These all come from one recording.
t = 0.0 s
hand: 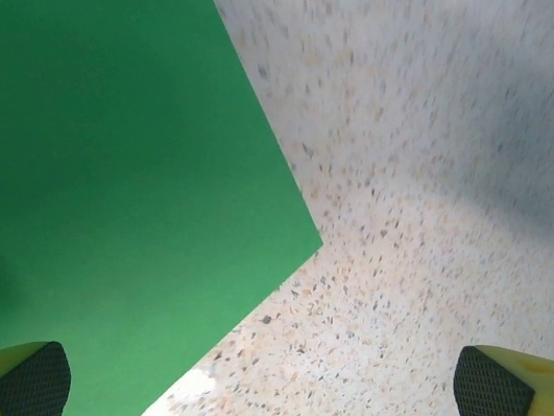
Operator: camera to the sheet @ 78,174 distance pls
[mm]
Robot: 109 mm
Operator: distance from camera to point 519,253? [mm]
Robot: 280 mm
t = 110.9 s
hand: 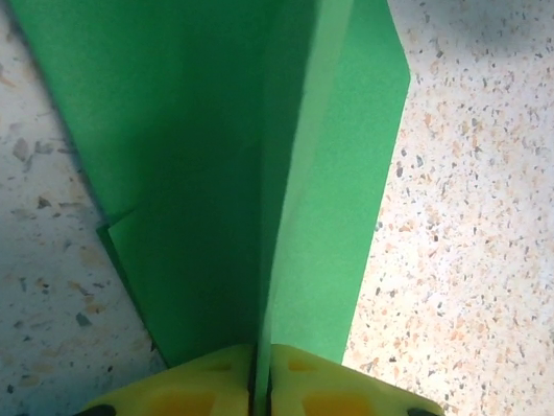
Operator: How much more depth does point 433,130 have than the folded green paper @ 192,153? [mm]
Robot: 49 mm
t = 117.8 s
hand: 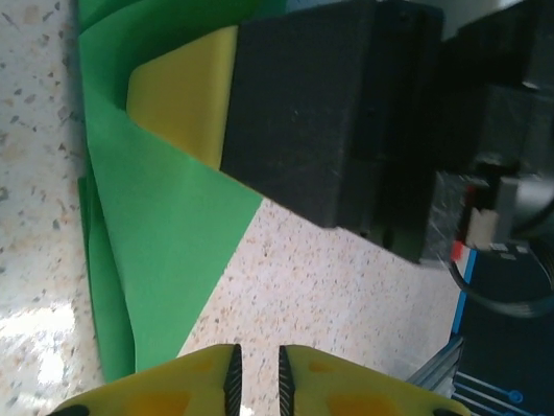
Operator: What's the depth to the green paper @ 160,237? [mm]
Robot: 147 mm
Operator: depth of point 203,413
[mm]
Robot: 60 mm
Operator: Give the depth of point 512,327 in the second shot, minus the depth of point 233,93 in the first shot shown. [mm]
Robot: 26 mm
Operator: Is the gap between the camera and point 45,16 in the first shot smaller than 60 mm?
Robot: Nope
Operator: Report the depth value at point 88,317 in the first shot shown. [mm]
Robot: 114 mm
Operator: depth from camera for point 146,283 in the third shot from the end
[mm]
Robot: 124 mm
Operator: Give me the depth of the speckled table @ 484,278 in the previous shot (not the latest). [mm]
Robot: 150 mm
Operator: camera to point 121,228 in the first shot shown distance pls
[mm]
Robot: 118 mm
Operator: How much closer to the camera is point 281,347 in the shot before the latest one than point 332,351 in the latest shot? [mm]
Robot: 205 mm
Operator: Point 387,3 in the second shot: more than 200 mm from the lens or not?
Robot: Nope
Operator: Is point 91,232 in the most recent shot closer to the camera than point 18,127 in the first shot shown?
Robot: Nope
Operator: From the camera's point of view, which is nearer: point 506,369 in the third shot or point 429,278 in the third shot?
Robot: Point 429,278 in the third shot
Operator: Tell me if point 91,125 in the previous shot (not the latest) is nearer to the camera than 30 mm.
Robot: Nope
